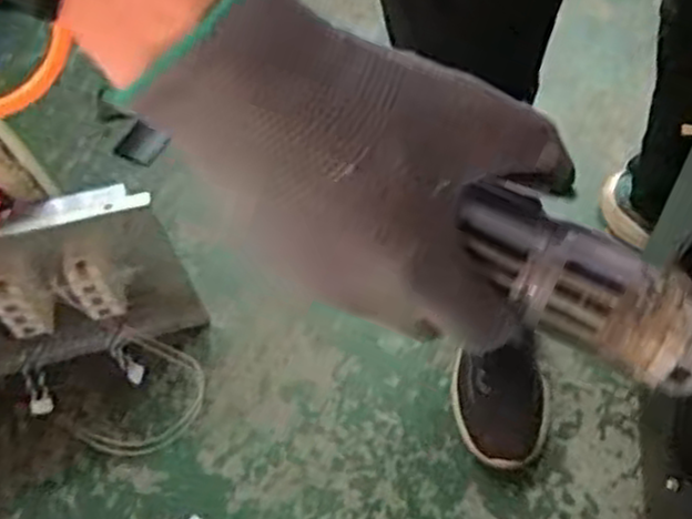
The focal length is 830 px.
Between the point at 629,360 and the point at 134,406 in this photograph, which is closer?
the point at 629,360

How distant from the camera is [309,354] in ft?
3.392

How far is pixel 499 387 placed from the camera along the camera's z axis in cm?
93.7

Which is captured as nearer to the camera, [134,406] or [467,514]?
[467,514]

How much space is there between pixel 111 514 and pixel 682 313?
0.825 metres

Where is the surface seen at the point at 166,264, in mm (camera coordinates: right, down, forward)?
(-219, 6, 1088)

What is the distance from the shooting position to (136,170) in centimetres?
120.4

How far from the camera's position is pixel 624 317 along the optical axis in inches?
10.85

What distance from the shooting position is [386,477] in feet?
3.118

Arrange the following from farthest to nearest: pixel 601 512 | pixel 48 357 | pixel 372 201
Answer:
1. pixel 48 357
2. pixel 601 512
3. pixel 372 201

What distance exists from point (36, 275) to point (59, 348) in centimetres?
10.7

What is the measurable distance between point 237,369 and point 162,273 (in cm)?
16.1

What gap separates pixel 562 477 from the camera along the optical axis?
0.926 metres

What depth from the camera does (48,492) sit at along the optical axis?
3.245ft

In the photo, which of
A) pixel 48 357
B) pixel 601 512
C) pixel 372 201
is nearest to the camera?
pixel 372 201

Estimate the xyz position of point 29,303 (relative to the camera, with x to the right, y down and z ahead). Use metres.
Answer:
(-0.333, 0.047, 0.943)

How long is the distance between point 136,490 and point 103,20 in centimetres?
80.4

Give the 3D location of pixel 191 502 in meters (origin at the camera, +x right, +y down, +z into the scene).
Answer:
(-0.167, 0.271, 0.957)

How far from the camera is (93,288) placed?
0.937m

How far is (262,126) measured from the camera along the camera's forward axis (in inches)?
9.91

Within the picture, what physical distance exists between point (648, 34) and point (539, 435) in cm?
67.1

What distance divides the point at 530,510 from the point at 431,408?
163 mm

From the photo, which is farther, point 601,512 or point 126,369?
point 126,369
